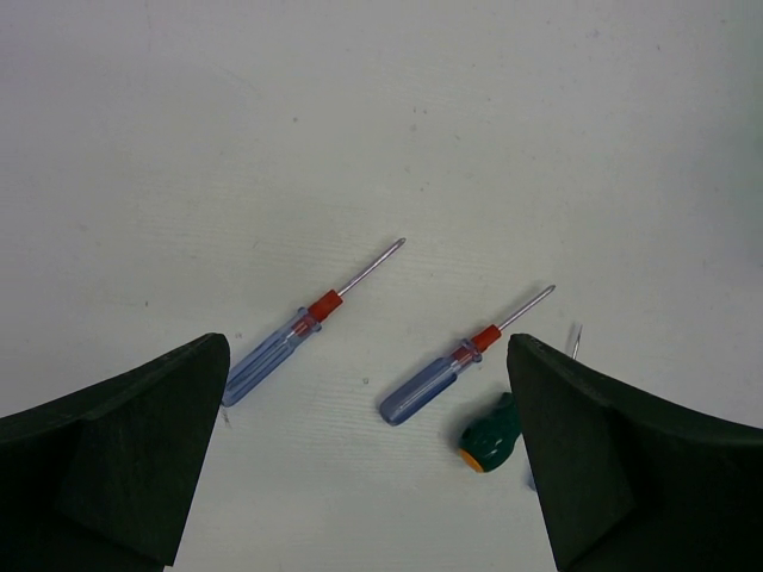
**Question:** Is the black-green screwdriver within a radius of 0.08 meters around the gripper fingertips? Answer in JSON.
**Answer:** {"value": false}

